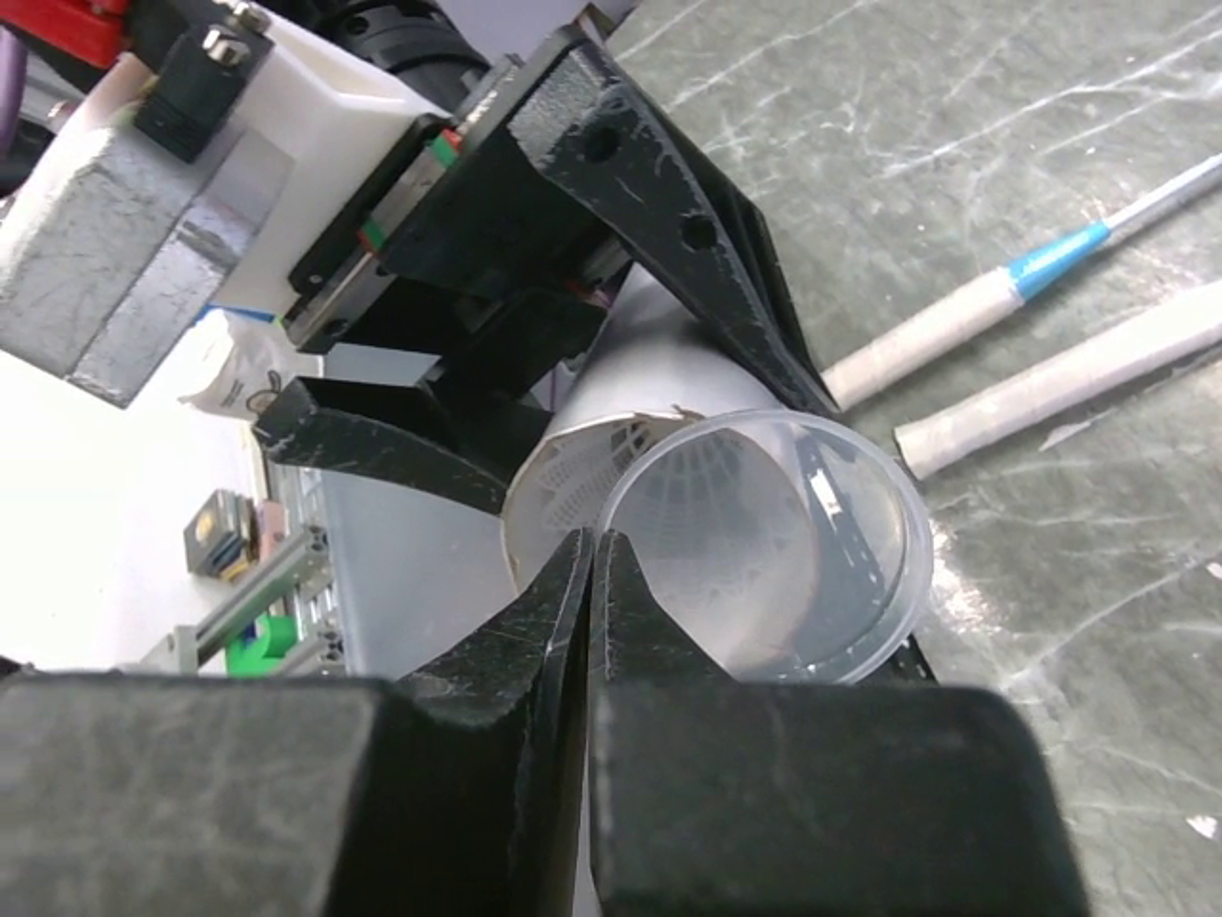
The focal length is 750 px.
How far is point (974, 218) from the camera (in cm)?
42.3
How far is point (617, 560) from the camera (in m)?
0.124
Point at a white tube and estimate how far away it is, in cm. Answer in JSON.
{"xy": [1180, 325], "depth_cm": 33.0}
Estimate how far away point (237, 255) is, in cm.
10.9
